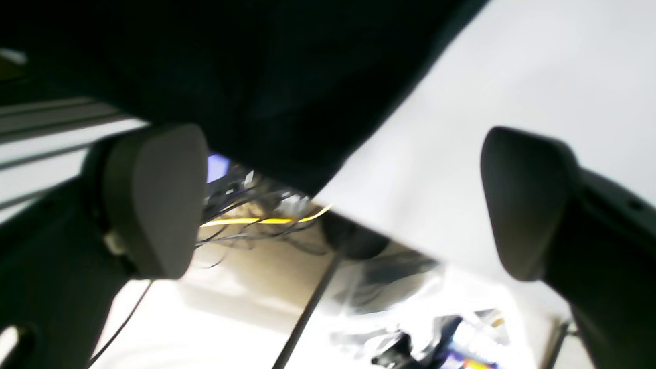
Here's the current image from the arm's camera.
Prompt: Tell me how far into the scene the table at (580, 62) sits, measured from the camera. (in inches)
Response: Close to 5.9 inches.

Prompt: which one is more distant the spot at pixel (105, 122) or the spot at pixel (357, 45)
Response: The spot at pixel (105, 122), it's more distant.

Prompt: Compute the depth of the spot at pixel (306, 9) in camera coordinates. (in inches)
Response: 6.8 inches or so.

Prompt: Depth to the spot at pixel (231, 329), please. (in inches)
Response: 42.0 inches, roughly.

